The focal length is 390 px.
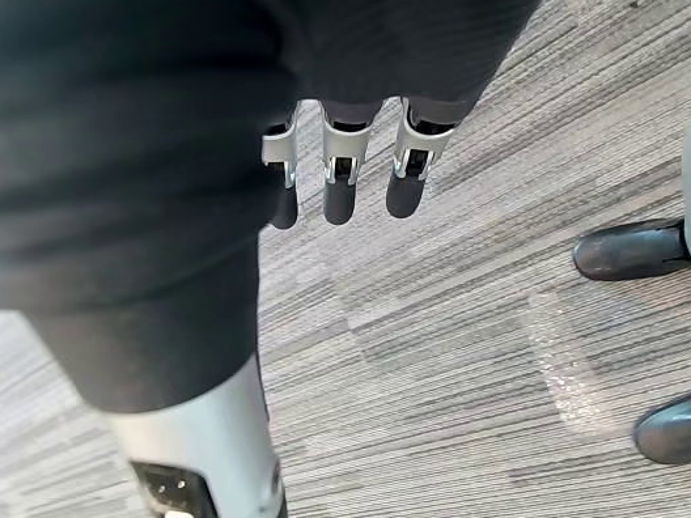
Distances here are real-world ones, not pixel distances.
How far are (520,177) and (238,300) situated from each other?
0.582 metres

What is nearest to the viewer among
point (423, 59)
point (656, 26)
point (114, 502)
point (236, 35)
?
point (236, 35)

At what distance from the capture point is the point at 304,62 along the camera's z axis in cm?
7.2

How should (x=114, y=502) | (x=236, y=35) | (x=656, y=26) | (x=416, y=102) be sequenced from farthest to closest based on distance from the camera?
(x=114, y=502) → (x=656, y=26) → (x=416, y=102) → (x=236, y=35)

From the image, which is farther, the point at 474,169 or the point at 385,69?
the point at 474,169

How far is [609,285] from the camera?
533 mm

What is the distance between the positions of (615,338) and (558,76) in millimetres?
347

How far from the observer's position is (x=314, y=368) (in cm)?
72.0

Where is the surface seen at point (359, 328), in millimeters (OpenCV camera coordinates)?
(23, 121, 680)

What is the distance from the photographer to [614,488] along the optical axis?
537mm

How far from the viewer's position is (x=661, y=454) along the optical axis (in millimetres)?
505

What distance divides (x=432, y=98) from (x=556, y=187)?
51.8 cm

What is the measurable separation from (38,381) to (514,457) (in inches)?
49.81

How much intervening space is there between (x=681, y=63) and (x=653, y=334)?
0.324m

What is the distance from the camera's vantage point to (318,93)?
94mm

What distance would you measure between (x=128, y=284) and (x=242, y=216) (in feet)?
0.058

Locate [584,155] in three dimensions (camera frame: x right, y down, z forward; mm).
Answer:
(305, -133, 536)

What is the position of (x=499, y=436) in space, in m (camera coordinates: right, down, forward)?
(0.223, 0.259, 0.594)

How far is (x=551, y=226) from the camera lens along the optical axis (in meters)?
0.556

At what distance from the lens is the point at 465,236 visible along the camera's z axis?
0.602m

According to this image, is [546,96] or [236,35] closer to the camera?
[236,35]

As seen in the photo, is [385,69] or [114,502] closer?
[385,69]

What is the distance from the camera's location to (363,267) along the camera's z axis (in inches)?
26.51
